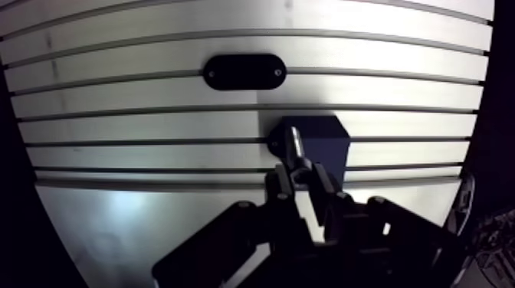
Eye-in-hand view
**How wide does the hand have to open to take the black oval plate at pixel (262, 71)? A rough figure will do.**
4 cm

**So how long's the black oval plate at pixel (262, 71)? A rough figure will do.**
10 cm

